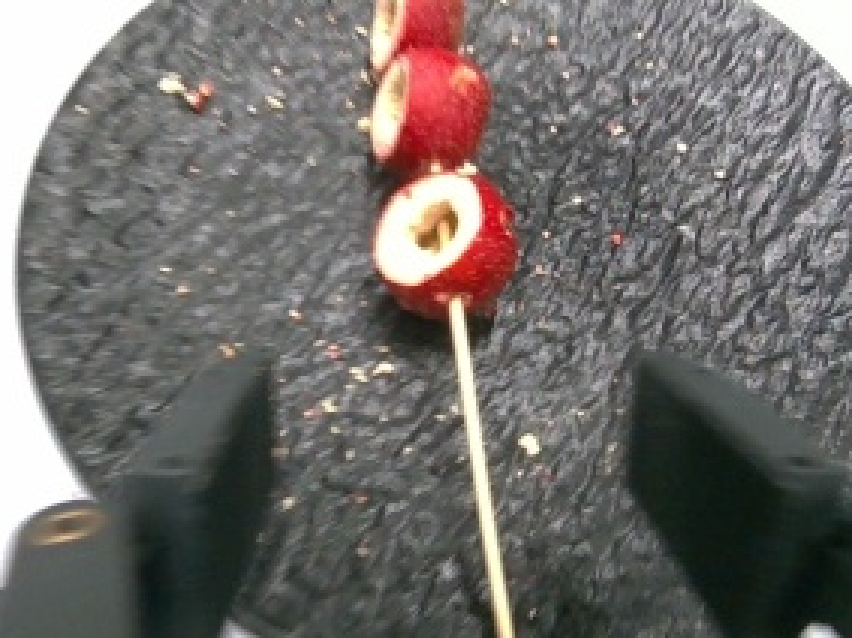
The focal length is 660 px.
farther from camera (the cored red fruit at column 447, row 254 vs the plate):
the plate
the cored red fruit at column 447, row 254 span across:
3.1 cm
